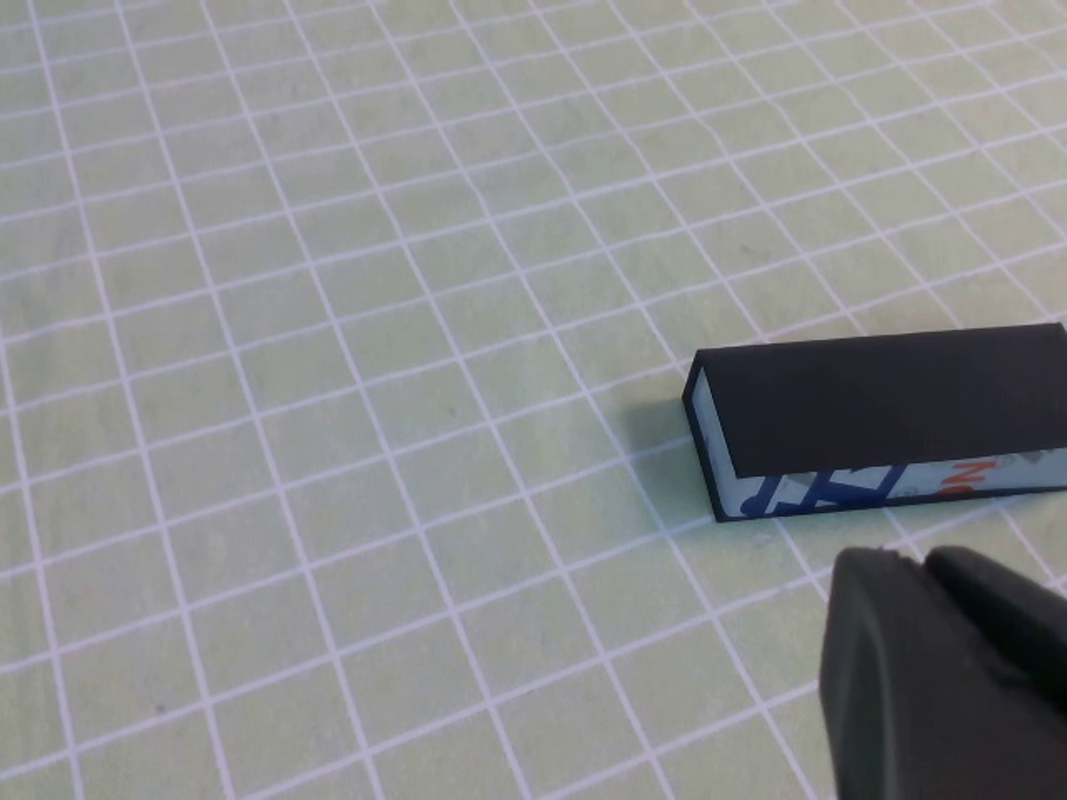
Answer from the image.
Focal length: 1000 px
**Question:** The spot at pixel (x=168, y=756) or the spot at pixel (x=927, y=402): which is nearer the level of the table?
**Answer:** spot at pixel (x=168, y=756)

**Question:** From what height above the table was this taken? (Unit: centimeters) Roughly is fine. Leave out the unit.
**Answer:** 38

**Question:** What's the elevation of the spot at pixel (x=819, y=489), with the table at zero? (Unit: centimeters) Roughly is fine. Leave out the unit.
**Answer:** 2

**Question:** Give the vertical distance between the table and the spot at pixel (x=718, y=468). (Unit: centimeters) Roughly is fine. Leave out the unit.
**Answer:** 2

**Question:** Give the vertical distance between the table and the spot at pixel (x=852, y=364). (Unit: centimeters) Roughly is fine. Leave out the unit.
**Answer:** 4

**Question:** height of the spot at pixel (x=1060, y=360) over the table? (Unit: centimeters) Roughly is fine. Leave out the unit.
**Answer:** 4

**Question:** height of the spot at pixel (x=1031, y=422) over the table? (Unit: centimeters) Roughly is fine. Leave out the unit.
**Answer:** 4

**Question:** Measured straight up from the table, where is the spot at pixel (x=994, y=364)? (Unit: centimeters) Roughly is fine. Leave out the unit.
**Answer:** 4

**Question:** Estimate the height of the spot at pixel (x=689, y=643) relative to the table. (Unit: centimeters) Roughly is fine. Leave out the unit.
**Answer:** 0

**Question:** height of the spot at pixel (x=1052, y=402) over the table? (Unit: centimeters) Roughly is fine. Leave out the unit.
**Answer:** 4

